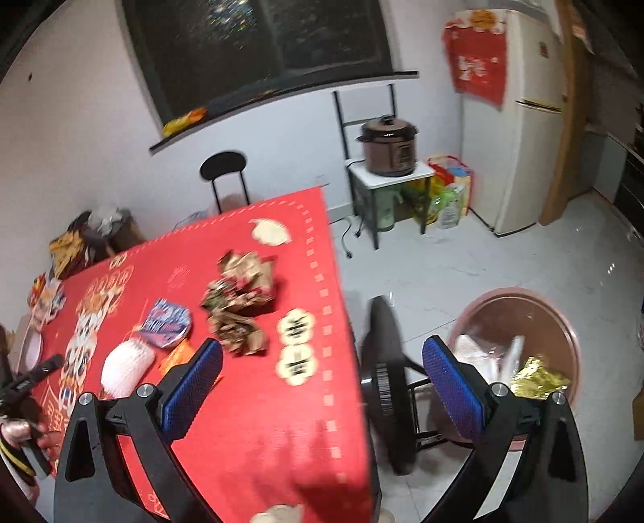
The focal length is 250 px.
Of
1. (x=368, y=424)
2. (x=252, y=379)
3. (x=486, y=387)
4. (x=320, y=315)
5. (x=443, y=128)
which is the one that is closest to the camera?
(x=486, y=387)

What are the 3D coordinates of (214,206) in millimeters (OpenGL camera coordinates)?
(-655, 375, -1400)

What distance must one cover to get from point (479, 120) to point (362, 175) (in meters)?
0.81

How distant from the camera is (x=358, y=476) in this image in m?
0.19

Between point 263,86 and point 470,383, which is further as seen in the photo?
point 263,86

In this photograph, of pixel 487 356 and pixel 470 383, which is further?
pixel 487 356

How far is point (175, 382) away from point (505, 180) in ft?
5.01

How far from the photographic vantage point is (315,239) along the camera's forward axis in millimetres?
458

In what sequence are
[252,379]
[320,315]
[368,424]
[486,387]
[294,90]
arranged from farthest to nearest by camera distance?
[294,90], [320,315], [252,379], [368,424], [486,387]

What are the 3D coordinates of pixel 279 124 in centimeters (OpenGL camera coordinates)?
(-22.1, 77.3, -116.7)

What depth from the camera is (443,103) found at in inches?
46.93

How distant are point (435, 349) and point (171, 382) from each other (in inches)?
4.31

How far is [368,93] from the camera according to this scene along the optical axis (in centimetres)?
112.0

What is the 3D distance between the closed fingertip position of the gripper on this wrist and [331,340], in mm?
194

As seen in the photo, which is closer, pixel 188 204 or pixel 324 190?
pixel 188 204

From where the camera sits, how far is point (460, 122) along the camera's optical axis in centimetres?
129.4

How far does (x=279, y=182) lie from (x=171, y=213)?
715 mm

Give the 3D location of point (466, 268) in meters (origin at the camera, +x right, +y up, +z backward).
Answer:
(0.803, -0.005, -1.194)

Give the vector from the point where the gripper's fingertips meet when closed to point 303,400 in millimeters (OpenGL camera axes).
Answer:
(-21, -122, -137)

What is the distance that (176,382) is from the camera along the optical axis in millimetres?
72

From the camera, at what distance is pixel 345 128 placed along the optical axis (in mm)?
1257

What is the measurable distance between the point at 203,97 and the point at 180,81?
183mm

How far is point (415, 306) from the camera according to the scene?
112.5 centimetres

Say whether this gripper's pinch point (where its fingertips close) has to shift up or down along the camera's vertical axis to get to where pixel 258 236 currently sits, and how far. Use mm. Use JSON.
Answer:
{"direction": "up", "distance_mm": 102}

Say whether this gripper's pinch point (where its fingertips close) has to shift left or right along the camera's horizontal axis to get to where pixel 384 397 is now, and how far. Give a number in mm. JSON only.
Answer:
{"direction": "right", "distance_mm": 63}

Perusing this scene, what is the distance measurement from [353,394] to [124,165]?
1.59m

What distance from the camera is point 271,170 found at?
4.433ft
